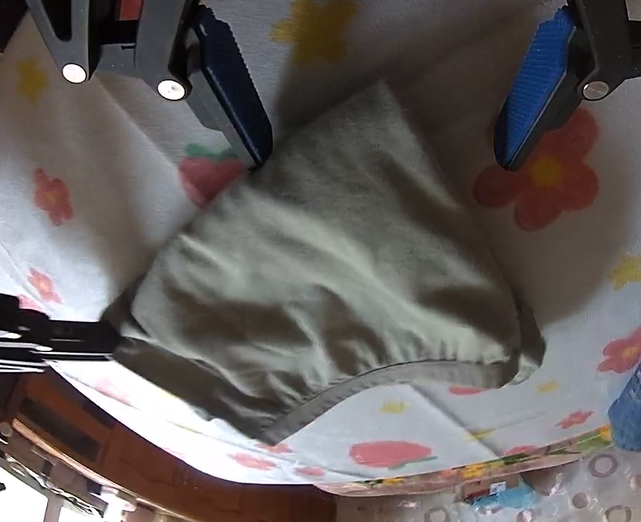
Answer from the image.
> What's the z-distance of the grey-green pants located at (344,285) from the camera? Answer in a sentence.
It's about 13.1 cm away.
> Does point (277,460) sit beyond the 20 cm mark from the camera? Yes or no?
Yes
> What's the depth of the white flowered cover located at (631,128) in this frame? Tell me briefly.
About 9.3 cm from the camera.
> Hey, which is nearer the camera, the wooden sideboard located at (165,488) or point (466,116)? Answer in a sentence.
Point (466,116) is closest.
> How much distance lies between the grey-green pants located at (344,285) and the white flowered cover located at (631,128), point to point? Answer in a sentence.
It comes to 12.4 cm.
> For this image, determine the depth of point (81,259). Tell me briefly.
18.4 cm from the camera.
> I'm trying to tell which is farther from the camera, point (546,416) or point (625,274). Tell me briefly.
Point (546,416).
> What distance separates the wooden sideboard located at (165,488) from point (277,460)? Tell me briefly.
About 117.8 cm.
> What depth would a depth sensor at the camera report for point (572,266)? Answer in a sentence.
It's 13.8 cm away.
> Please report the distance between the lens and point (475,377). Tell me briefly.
13.3 cm or so.
